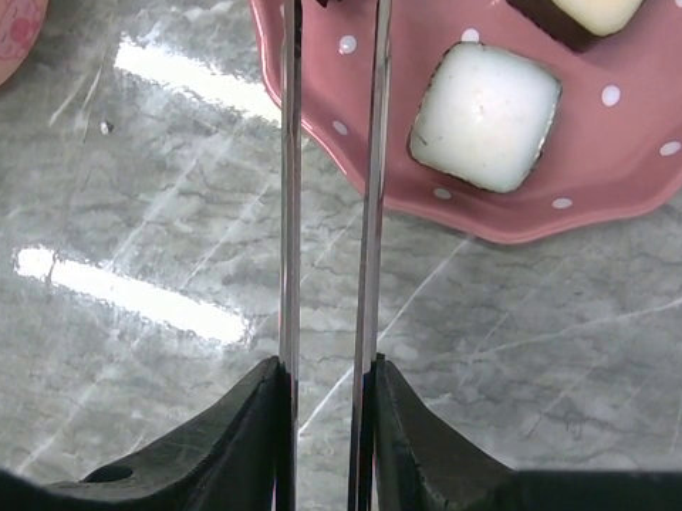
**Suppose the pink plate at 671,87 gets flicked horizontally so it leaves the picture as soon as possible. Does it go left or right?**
right

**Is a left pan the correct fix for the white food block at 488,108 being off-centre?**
no

